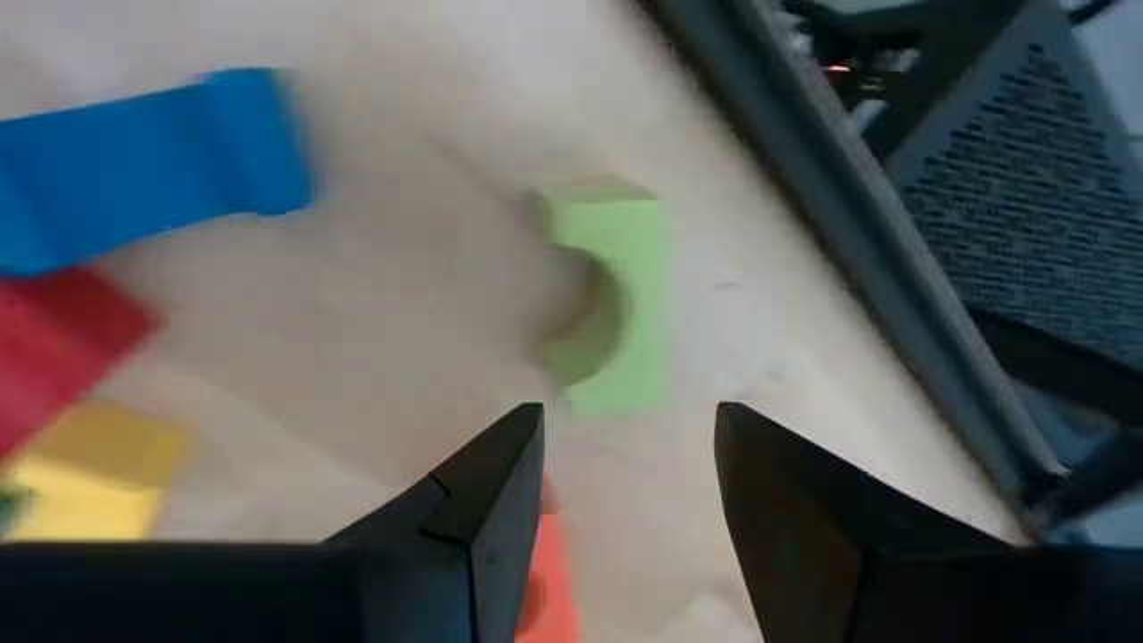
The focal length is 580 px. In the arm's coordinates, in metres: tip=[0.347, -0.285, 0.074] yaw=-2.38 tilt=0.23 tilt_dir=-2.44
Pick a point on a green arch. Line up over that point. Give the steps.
Green arch: at (606, 304)
Spot straight below the gripper: (551, 294)
Offset right in the image ≈ 0.015 m
Offset up in the image ≈ 0.000 m
Image right, in the arm's axes = (cos(yaw), sin(yaw)) = (cos(-2.38), sin(-2.38)) = (-0.724, -0.690)
Image up, in the arm's axes = (-sin(yaw), cos(yaw)) = (0.690, -0.724)
Move = offset right × image right + offset up × image up = 0.015 × (-0.724, -0.690) + 0.000 × (0.690, -0.724) = (-0.011, -0.010) m
Goal = tip + move = (0.347, -0.285) + (-0.011, -0.010) = (0.336, -0.295) m
Length of the move = √((-0.011)² + (-0.010)²) = 0.015 m
Lined up before the move (within 0.02 m)? 0.015 < 0.02, so yes
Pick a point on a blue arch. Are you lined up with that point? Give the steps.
Blue arch: at (150, 163)
Spot straight below the gripper: (551, 294)
Offset right in the image ≈ -0.094 m
Offset up in the image ≈ 0.044 m
Image right, in the arm's axes = (cos(yaw), sin(yaw)) = (cos(-2.38), sin(-2.38)) = (-0.724, -0.690)
Image up, in the arm's axes = (-sin(yaw), cos(yaw)) = (0.690, -0.724)
Move = offset right × image right + offset up × image up = -0.094 × (-0.724, -0.690) + 0.044 × (0.690, -0.724) = (0.098, 0.033) m
Goal = tip + move = (0.347, -0.285) + (0.098, 0.033) = (0.445, -0.252) m
Length of the move = √(0.098² + 0.033²) = 0.103 m
Lined up (within 0.02 m)? 0.103 ≥ 0.02, so no
